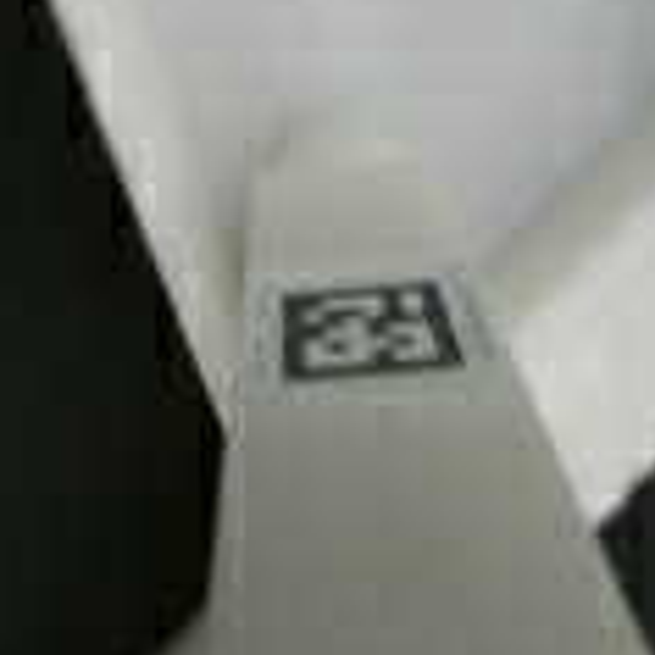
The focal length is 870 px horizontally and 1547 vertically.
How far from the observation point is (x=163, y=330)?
0.618 feet

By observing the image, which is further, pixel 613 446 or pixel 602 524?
pixel 602 524

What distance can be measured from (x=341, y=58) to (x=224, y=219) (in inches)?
1.20

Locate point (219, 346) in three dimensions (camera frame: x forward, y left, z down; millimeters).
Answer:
(162, 20, 2)

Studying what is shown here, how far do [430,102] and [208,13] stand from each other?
0.046 m

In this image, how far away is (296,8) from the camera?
0.176 metres

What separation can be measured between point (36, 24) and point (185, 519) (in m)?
0.066

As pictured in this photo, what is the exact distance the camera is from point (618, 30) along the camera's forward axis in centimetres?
18.0

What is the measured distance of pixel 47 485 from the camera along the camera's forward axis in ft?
0.634

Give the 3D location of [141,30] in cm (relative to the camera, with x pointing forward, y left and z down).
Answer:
(17.5, 3.7, -3.3)

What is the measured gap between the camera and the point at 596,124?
183mm

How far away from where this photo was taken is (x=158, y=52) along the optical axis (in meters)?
0.177

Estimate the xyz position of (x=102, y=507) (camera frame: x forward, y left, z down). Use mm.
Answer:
(195, 50, 23)

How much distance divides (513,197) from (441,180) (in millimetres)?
15

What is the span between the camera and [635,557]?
0.660 feet

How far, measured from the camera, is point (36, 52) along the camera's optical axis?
0.585ft

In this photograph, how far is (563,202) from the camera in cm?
18.0

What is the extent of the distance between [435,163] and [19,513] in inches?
3.95

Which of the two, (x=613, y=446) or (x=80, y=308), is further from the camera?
(x=80, y=308)

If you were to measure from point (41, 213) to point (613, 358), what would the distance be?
4.55 inches
